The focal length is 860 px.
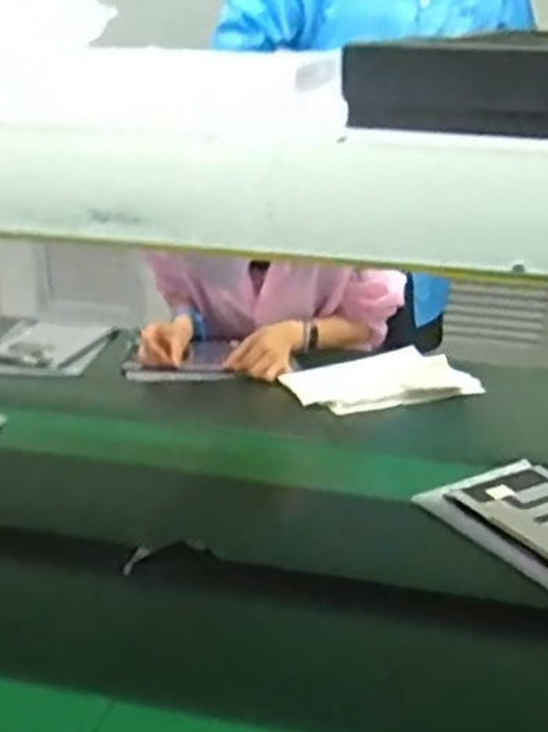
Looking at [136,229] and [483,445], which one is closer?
[136,229]

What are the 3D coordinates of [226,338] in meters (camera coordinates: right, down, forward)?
(-0.083, -0.045, 1.509)

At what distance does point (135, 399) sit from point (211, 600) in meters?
0.539

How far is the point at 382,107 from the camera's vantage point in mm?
359

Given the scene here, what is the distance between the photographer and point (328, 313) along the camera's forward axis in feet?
4.799

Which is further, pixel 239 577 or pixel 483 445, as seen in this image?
pixel 483 445

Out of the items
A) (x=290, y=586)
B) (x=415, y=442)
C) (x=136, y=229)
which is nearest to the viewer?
(x=136, y=229)

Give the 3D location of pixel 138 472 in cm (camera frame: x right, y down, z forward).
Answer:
(-16.1, 12.8, 100.7)

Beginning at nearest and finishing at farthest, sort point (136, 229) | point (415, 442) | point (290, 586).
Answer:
point (136, 229), point (290, 586), point (415, 442)

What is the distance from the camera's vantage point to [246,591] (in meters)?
0.822

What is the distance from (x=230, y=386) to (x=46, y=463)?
1.158 ft

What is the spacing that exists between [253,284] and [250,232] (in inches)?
42.36

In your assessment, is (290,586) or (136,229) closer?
(136,229)

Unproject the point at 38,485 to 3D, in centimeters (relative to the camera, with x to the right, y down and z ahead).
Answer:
(-28.3, 14.4, 101.7)

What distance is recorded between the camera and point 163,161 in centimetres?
37.7

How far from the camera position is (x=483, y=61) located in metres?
0.346

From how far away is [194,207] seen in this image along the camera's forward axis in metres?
0.381

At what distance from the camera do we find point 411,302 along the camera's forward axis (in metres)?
2.008

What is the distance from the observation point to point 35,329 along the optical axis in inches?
60.29

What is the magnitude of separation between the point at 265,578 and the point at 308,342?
0.634m

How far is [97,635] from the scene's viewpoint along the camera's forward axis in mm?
817

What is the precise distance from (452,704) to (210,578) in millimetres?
261

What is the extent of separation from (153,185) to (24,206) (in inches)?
2.64
